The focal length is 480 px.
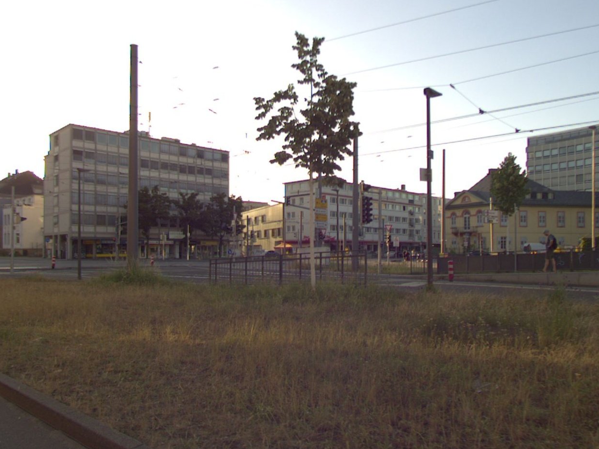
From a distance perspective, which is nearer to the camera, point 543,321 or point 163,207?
point 543,321

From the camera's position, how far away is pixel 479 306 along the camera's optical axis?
8.68 metres

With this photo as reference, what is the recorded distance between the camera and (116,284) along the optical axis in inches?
616

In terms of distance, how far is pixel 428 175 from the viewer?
11167 mm

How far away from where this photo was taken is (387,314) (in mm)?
8720

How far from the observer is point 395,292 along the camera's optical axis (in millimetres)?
10816

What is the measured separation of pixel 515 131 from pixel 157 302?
13443mm

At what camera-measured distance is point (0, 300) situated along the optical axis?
38.6 feet

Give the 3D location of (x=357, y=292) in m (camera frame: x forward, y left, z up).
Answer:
(10.71, -1.30, -1.47)

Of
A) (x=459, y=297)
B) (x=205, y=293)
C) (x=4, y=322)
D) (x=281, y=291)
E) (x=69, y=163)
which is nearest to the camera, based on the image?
(x=4, y=322)

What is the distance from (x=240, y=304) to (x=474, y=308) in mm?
4715

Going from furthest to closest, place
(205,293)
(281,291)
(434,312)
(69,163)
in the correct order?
(69,163) > (205,293) > (281,291) > (434,312)

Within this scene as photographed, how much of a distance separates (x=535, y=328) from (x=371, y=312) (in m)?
2.82

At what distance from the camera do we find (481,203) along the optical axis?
3165 inches

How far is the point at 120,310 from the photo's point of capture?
35.1ft

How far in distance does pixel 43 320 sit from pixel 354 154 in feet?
24.6

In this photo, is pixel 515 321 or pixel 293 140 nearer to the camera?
pixel 515 321

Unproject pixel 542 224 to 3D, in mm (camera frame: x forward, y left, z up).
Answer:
(80923, -40172, -80)

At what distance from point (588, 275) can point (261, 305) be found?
13.0 metres

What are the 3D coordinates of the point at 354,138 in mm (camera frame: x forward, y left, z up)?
(11425, -1298, 1961)

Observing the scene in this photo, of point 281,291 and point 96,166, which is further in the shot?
point 96,166

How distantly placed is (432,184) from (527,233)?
77.2 metres

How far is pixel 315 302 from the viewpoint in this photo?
9.94 metres
